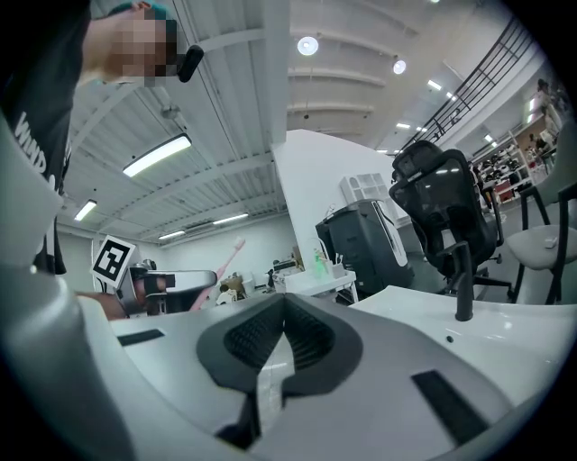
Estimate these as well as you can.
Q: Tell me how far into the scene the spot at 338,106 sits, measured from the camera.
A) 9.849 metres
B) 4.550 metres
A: B
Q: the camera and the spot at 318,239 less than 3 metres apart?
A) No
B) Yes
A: B
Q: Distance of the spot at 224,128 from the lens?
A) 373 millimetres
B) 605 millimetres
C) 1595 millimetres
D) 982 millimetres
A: C
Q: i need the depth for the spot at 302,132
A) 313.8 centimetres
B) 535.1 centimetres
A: A
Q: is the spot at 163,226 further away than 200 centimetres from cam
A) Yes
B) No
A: A
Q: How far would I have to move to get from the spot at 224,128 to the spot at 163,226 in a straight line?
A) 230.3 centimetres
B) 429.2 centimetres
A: B
